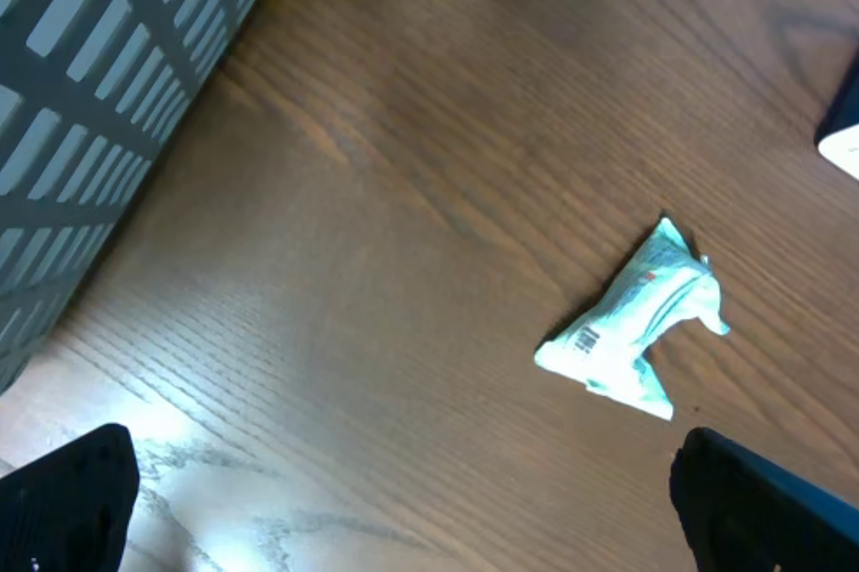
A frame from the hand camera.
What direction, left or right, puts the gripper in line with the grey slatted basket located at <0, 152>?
To grasp the grey slatted basket located at <0, 152>, the jaws have to slide left.
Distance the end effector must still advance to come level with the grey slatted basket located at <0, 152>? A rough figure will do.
Along the tool axis, the grey slatted basket located at <0, 152> sits beyond the tool tip by 7 cm.
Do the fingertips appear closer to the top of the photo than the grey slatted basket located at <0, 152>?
No.
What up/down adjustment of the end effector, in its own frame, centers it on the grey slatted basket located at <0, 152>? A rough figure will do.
The up/down move of the end effector in its own frame that lines it up with the grey slatted basket located at <0, 152> is 3 cm up.
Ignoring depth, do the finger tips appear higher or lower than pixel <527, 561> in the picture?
In the picture, the finger tips appear higher than pixel <527, 561>.
